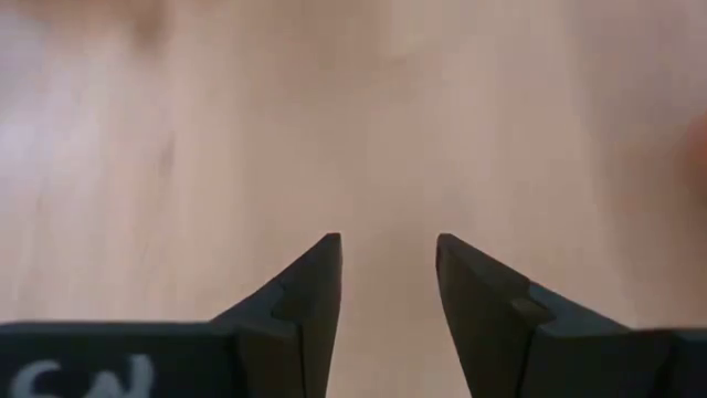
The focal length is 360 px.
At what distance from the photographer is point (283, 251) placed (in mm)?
203

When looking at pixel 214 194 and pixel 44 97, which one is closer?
pixel 214 194

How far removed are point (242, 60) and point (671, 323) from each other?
0.274 metres

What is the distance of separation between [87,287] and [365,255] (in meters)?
0.172

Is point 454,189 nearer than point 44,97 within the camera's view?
Yes

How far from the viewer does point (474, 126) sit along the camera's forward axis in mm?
199

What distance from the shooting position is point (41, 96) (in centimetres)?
24.9

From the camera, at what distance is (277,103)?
0.721ft

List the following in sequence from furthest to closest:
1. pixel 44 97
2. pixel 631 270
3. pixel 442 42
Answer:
pixel 44 97, pixel 442 42, pixel 631 270

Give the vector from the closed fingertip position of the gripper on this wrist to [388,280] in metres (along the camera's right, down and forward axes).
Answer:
(0.008, 0.024, 0.083)

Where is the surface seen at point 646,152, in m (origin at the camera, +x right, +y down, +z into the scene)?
(0.151, -0.025, 0.183)

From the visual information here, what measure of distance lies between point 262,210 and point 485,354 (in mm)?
159

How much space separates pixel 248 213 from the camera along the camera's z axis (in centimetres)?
21.0

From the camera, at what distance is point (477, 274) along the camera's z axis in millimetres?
79

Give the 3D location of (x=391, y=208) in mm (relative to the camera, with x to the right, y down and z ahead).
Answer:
(21, 4, 199)

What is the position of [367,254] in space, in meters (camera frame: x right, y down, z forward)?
(0.007, 0.030, 0.196)

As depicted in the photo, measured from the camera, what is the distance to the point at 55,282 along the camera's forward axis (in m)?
0.221

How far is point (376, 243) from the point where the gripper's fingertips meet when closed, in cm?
8.8

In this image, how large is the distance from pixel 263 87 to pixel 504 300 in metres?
0.198

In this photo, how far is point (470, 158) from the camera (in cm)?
19.6

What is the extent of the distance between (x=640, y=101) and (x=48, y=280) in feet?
1.182

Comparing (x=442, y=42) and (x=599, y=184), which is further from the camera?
(x=442, y=42)

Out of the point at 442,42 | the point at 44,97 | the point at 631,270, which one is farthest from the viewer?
the point at 44,97

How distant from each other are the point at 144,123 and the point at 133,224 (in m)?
0.067

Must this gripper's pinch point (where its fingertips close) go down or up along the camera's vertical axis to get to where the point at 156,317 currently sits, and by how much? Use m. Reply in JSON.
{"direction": "down", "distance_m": 0.050}

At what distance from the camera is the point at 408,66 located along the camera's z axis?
8.30 inches

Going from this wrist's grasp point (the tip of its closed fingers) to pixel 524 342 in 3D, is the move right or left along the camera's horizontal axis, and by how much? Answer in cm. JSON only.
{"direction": "right", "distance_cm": 1.9}
